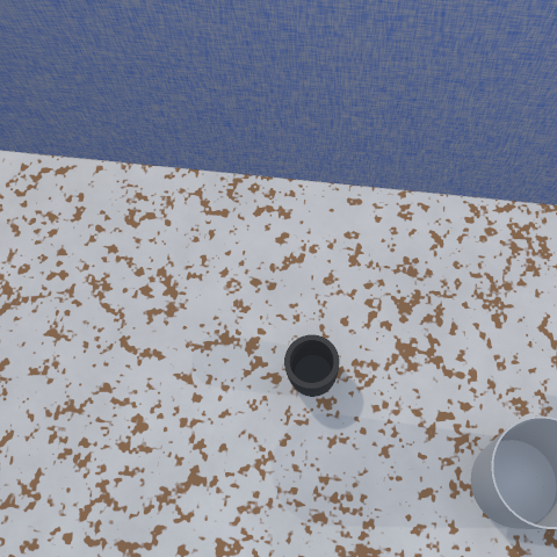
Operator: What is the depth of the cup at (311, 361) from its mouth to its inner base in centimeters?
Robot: 4.2 cm.
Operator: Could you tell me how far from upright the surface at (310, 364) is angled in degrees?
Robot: 90 degrees.
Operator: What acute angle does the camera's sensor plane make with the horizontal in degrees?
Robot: 21 degrees.
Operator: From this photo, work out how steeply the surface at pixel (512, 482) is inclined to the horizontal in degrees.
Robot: 0 degrees.
